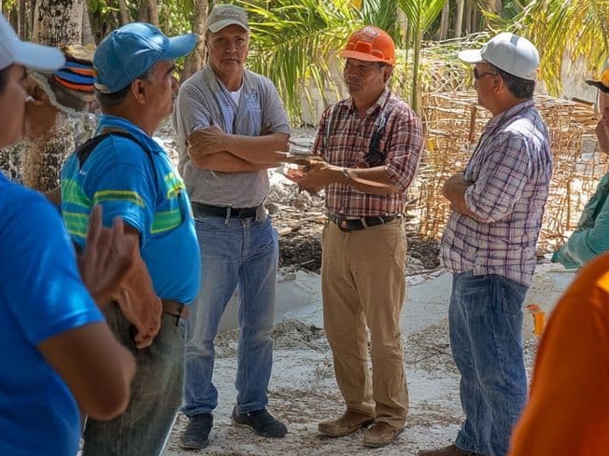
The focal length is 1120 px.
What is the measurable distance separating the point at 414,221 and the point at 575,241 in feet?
22.2

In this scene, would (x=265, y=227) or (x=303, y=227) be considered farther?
(x=303, y=227)

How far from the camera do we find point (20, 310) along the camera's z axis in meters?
1.93

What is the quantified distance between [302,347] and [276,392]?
0.88 m

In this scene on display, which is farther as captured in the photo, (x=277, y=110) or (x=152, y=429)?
(x=277, y=110)

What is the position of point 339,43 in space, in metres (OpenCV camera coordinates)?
(0.33, -1.74, 10.47)

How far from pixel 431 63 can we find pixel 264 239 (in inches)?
202

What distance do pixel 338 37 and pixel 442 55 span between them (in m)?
1.17

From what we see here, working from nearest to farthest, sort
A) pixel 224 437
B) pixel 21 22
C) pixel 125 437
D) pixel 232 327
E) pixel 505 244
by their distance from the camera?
pixel 125 437
pixel 505 244
pixel 224 437
pixel 232 327
pixel 21 22

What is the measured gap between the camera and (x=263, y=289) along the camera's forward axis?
18.4 ft

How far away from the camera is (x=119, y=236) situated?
2.28 m

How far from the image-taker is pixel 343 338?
5.65 metres

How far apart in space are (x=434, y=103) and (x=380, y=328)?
14.6 feet

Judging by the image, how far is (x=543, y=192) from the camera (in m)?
4.80

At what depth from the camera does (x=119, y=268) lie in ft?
7.36

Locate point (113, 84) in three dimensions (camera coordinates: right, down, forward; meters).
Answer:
(-0.58, -0.44, 3.40)

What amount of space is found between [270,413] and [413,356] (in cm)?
147

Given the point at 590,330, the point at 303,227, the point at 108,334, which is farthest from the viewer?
the point at 303,227

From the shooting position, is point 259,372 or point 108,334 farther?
point 259,372

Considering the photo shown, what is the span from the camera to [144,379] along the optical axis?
328cm

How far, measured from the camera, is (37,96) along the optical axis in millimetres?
3462

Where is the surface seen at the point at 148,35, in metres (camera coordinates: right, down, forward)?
(-0.49, -0.60, 3.50)

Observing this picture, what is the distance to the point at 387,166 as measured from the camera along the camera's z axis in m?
5.36
